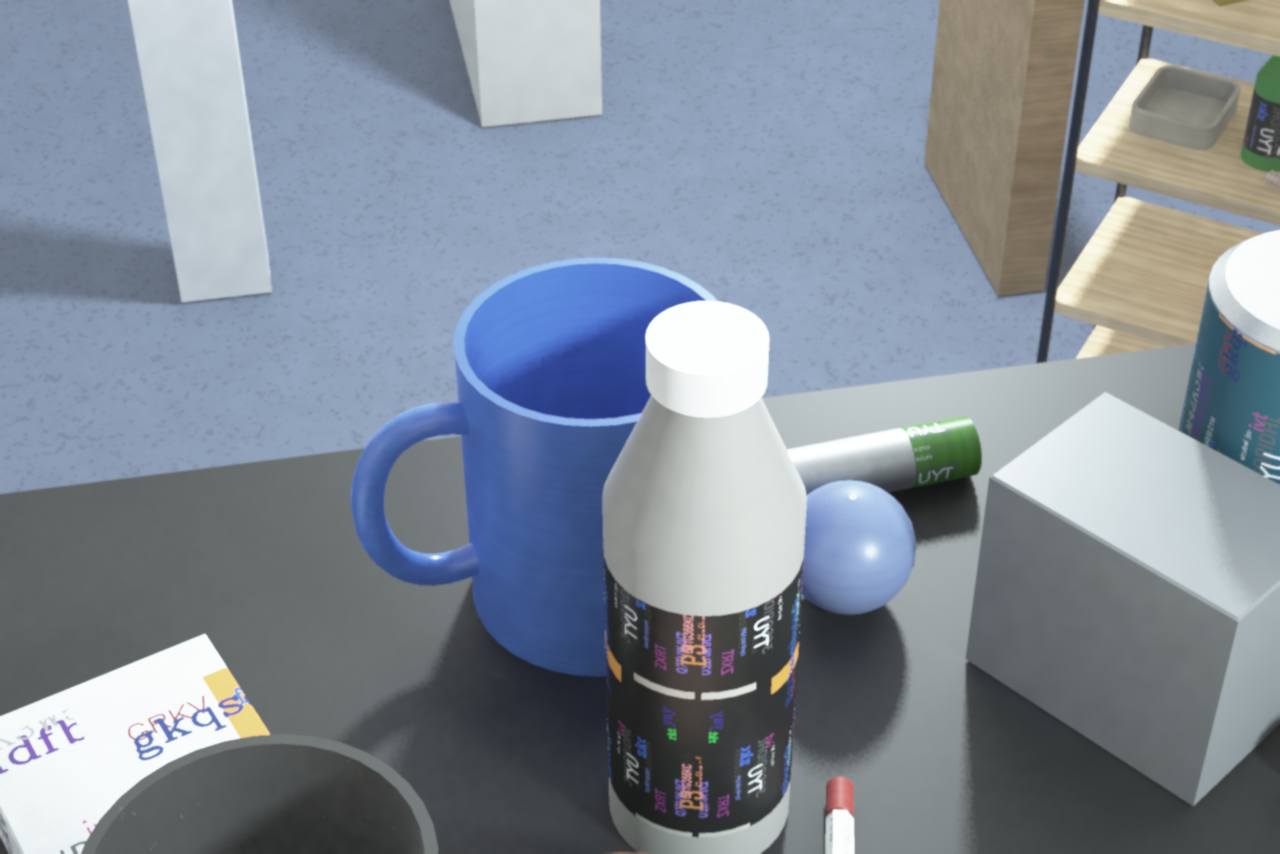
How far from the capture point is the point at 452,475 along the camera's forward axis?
28.95 inches

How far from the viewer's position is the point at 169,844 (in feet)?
1.599

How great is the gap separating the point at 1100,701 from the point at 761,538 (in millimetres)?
155

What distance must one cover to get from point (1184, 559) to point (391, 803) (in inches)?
9.45

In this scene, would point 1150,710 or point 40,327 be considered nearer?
point 1150,710

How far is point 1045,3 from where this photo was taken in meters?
2.145

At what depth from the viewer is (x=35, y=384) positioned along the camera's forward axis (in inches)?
89.23

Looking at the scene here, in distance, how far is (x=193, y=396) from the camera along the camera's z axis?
2.249 metres

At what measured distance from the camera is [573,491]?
0.612 meters

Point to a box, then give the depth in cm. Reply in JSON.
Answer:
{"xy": [1135, 593], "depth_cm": 59.3}

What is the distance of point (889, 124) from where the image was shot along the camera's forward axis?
267.1cm

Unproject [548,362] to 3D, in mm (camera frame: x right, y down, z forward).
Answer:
(-30, -21, 678)

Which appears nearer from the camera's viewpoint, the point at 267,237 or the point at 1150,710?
the point at 1150,710

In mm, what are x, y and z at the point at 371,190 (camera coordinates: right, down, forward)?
(-328, -289, 2559)

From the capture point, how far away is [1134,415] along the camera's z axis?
0.636 meters

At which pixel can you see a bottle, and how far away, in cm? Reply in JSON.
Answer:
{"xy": [702, 595], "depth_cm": 53.1}

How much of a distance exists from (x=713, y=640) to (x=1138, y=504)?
14.4 centimetres

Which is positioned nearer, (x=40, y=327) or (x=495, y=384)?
(x=495, y=384)

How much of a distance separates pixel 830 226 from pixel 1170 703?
6.291ft
